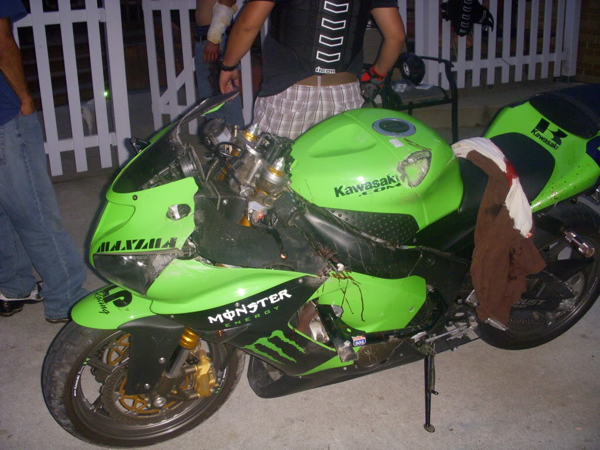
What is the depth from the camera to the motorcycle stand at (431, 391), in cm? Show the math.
Opposite edges: (430, 350), (430, 432)
Real size across the view ~ 25.7 cm
Apparent size = 432 - 350 = 82 px
Focal length ~ 660 px
Distance = focal length * real size / apparent size = 660 * 25.7 / 82 = 206.9 cm
